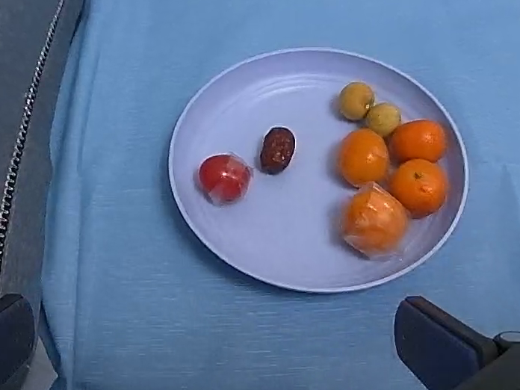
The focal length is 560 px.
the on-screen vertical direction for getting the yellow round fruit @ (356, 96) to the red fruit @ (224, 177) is down
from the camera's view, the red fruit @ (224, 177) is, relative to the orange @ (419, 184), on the left.
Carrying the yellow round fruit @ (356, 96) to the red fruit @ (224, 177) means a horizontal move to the left in the frame.
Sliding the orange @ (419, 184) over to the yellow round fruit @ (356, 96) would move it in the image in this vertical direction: up.
